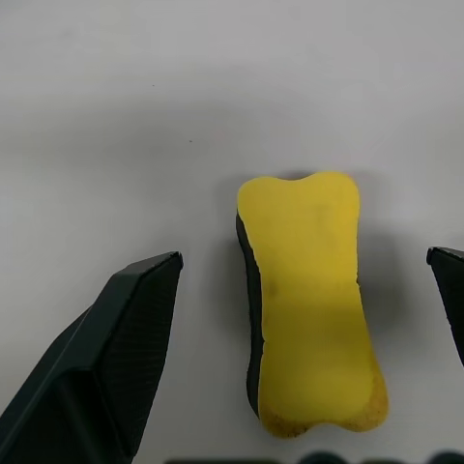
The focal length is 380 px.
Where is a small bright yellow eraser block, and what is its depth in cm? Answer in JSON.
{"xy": [320, 376], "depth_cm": 9.7}
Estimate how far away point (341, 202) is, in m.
0.114
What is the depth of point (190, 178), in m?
0.138
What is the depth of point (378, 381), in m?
0.099
